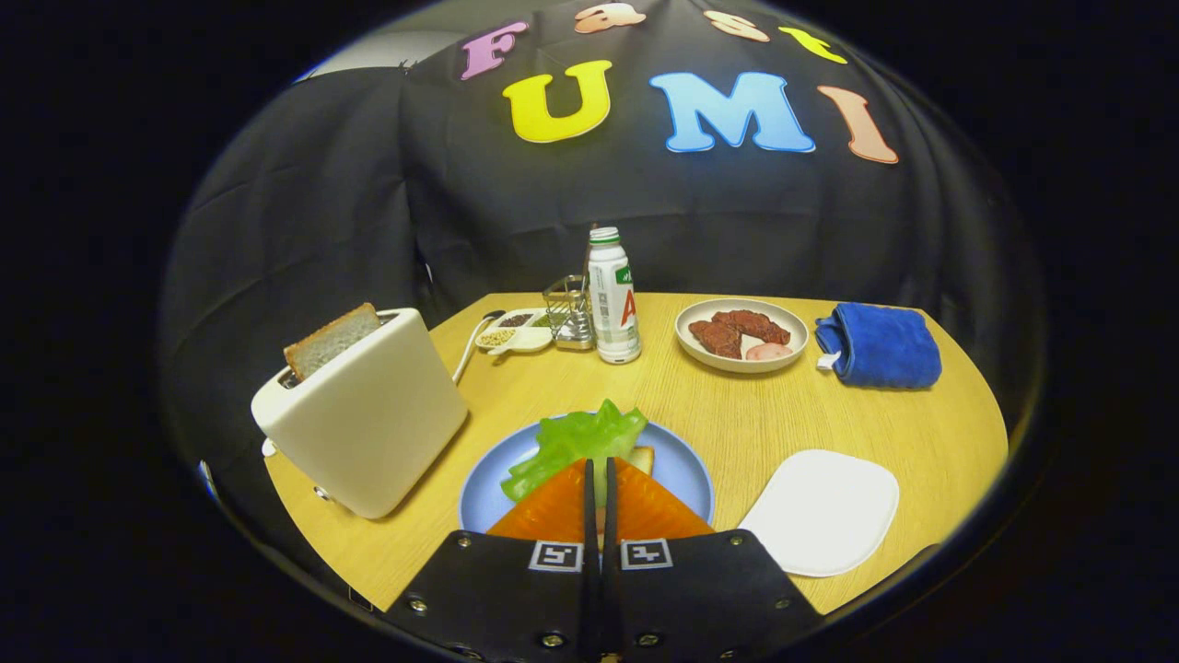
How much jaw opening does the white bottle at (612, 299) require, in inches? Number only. 2.3
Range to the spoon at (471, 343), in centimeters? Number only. 50.9
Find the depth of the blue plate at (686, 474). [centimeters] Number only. 22.4
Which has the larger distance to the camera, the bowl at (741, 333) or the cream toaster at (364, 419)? bowl
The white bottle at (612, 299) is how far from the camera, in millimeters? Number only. 386
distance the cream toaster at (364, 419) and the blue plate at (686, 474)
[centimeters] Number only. 28.4
